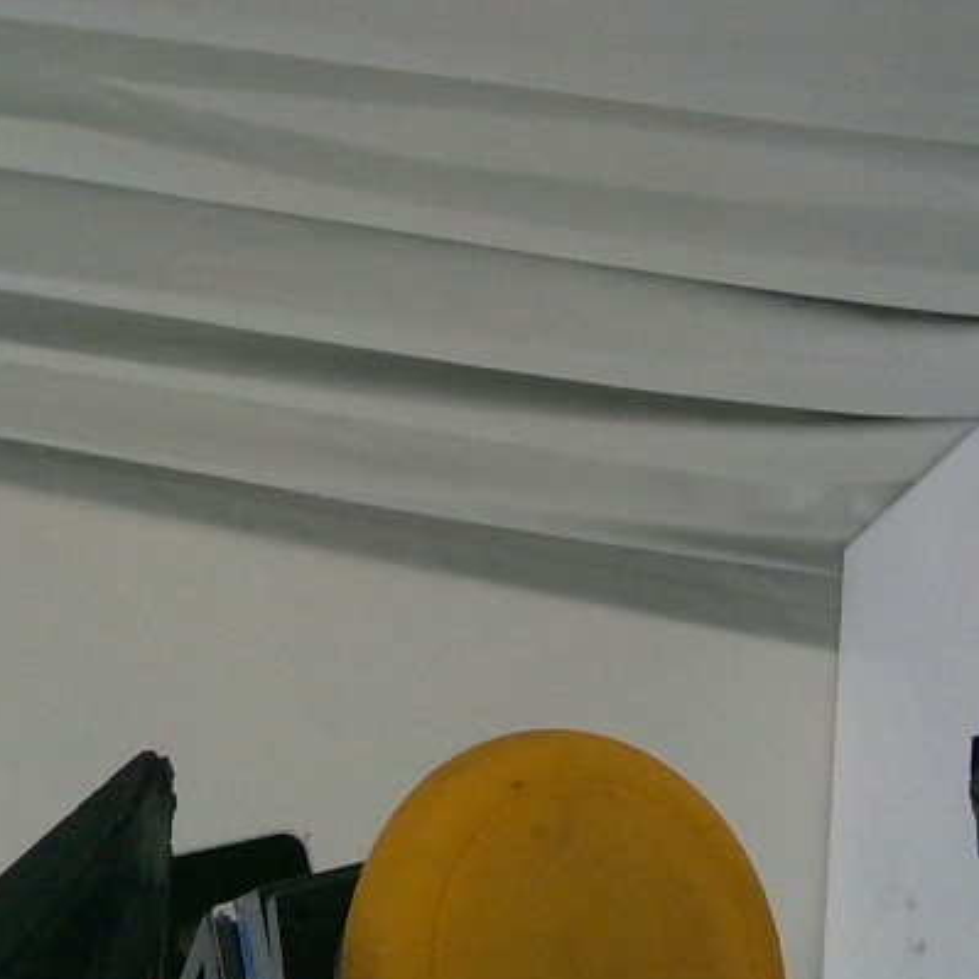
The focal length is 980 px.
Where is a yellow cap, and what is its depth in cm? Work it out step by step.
Location: (560, 933)
Edges: (347, 921), (774, 921)
Size in the image = 774 - 347 = 427 px
Actual size ~ 3.9 cm
Depth = focal length * actual size / size in the image = 980 * 3.9 / 427 = 9.0 cm
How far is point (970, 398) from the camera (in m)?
0.611
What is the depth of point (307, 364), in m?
0.666
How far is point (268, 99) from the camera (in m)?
0.440
